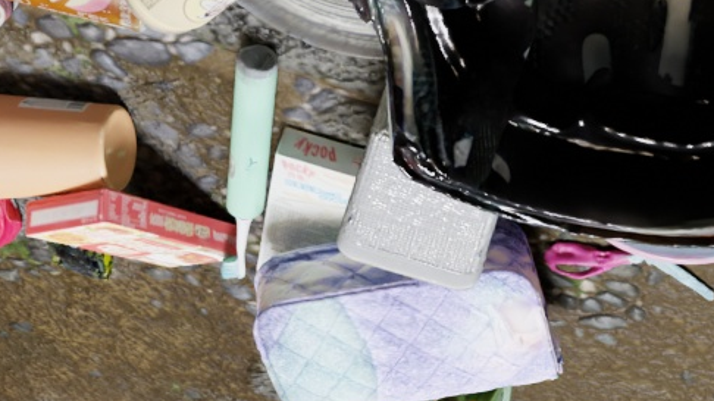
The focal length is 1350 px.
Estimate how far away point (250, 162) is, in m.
0.880
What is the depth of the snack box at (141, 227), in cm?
95.2
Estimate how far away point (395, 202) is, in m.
0.744
